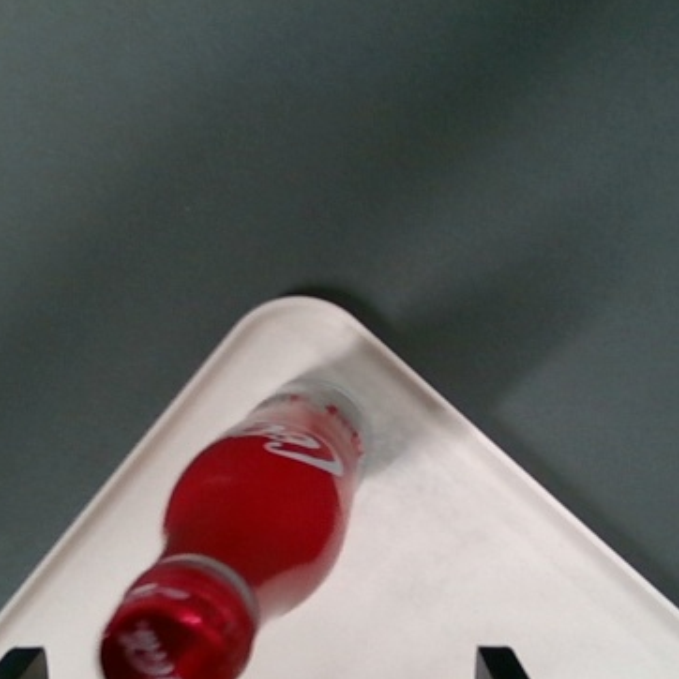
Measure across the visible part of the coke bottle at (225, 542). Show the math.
Physical size ≈ 4.6 cm
Edge pixels: (170, 495), (298, 603)
Apparent size = √((298 − 170)² + (603 − 495)²) = 167 px
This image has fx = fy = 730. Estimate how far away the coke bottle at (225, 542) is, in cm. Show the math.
Distance = focal length × physical size / apparent size = 730 × 4.6 / 167 = 20.1 cm
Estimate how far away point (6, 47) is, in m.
0.30
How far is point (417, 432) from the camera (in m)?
0.30
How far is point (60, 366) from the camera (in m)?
0.32
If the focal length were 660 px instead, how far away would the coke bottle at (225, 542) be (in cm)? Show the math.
Distance = focal length × physical size / apparent size = 660 × 4.6 / 167 = 18.2 cm
